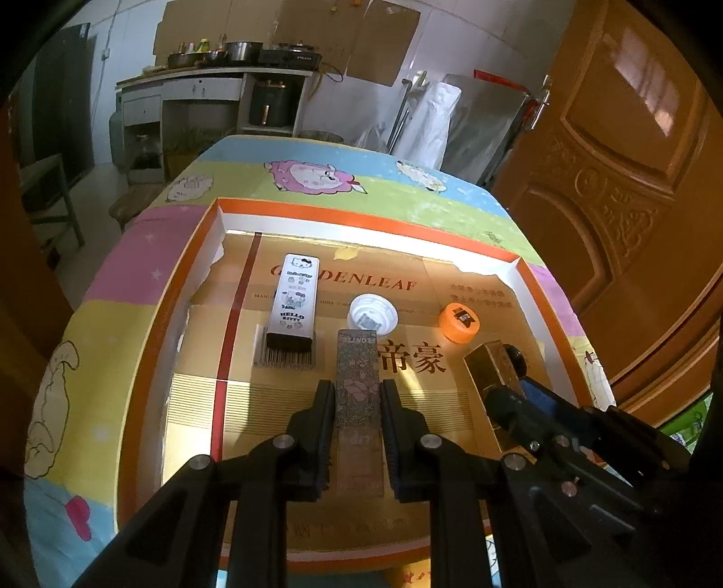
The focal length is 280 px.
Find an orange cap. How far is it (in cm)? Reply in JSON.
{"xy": [457, 319], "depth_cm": 18.7}
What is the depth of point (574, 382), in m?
0.177
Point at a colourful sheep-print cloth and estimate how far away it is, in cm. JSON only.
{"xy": [134, 286], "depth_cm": 15.0}
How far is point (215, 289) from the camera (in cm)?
16.6
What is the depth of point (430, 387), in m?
0.164
